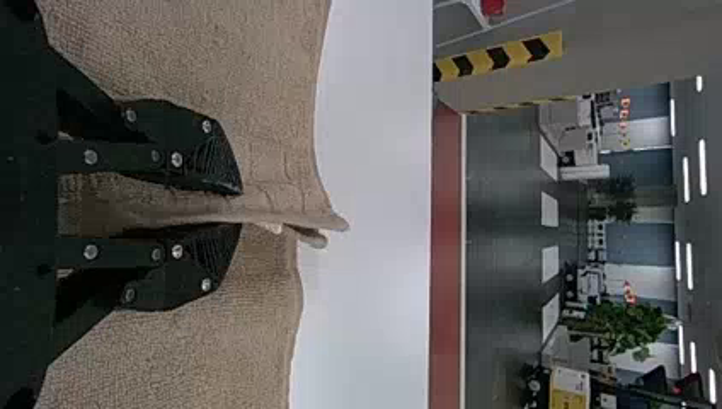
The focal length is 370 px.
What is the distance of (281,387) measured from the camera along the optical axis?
0.249m

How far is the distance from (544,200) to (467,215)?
3.766 m

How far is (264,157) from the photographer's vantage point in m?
0.247

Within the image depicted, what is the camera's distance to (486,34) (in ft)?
6.366

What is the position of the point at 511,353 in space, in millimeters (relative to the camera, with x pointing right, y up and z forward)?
(1665, -1728, 4218)

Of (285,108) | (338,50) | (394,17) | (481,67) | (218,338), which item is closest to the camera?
(218,338)

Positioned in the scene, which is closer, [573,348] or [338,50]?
[338,50]

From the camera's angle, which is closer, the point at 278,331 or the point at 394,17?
the point at 278,331

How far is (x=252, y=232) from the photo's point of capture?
0.777 ft

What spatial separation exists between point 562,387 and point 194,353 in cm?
547.7

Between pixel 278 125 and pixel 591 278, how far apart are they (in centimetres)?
950.1

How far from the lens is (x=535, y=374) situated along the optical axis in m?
5.003

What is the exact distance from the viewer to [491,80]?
2189mm

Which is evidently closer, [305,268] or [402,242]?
[305,268]

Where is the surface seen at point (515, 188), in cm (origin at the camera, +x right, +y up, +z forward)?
(182.1, 18.0, 452.3)

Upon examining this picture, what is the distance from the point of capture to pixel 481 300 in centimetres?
334.3

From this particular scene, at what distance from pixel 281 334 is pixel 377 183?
178mm

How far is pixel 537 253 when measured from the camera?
5603mm

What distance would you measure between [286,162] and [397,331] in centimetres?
23.4

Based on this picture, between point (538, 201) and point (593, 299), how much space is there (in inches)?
154.09

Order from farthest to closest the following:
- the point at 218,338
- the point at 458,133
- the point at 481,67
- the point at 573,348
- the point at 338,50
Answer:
the point at 573,348, the point at 458,133, the point at 481,67, the point at 338,50, the point at 218,338

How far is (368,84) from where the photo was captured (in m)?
0.360

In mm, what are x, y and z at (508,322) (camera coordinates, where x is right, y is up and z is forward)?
(1585, -1341, 4116)
